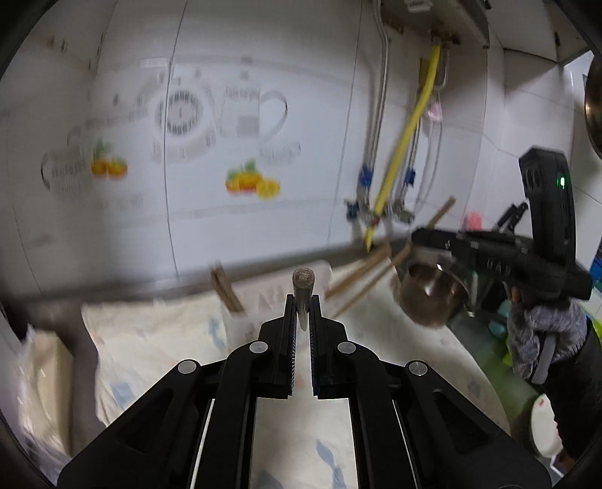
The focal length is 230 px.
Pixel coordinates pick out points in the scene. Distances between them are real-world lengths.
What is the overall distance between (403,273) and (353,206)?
12.26 inches

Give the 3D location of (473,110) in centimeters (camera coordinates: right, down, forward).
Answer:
(44.9, -35.2, 41.2)

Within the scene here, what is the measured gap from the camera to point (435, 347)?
0.417m

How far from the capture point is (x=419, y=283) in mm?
573

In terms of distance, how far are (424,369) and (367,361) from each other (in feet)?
0.068

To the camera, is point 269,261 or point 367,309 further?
point 367,309

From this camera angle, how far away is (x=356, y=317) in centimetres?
49.7

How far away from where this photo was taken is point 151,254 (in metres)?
0.337

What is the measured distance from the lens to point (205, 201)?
352 mm

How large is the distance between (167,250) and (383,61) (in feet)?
1.728

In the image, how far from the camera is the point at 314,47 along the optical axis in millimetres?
302

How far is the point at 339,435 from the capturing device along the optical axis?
25.4 cm

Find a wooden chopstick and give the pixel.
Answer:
[303, 280]

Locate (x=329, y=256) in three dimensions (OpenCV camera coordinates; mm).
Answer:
(58, 30, 525)

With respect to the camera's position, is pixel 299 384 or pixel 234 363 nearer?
pixel 234 363

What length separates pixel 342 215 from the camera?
521 millimetres

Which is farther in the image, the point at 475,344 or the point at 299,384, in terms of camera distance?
the point at 475,344

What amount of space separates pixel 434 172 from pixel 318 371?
67.1 cm
